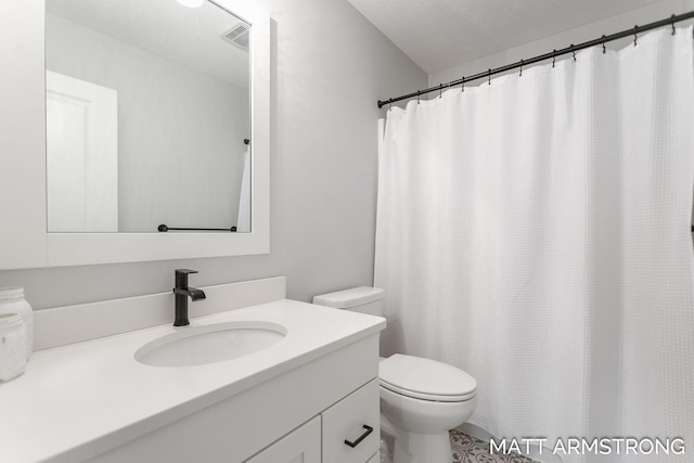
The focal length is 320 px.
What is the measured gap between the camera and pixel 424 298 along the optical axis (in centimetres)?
180

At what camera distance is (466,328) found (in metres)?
1.66

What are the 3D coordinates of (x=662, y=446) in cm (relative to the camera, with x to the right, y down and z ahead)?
(122, 83, 123)

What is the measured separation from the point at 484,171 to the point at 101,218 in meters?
1.58

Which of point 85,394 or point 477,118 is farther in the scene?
point 477,118

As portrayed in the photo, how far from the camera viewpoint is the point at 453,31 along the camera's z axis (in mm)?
1955

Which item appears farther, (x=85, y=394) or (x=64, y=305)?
(x=64, y=305)

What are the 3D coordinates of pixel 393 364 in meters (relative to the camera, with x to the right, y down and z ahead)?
(0.21, 0.62, 1.48)

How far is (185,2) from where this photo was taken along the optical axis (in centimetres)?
109

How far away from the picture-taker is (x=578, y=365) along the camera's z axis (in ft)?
4.39

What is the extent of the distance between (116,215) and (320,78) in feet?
3.58

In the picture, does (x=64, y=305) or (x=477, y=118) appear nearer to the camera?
(x=64, y=305)

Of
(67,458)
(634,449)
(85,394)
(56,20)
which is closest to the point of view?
(67,458)

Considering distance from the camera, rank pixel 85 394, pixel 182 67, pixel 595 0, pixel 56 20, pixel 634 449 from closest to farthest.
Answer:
pixel 85 394, pixel 56 20, pixel 182 67, pixel 634 449, pixel 595 0

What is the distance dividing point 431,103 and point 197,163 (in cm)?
130

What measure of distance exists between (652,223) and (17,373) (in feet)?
6.43

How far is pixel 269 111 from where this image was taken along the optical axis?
1.30 metres

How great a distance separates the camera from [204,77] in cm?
114

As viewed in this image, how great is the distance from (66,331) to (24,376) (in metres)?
0.19

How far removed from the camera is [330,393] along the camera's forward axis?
32.4 inches

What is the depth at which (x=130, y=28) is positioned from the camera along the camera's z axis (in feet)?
3.17

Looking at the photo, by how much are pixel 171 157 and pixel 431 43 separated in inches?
72.0

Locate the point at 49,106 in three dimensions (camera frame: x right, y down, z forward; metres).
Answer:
(-0.75, -0.31, 0.80)
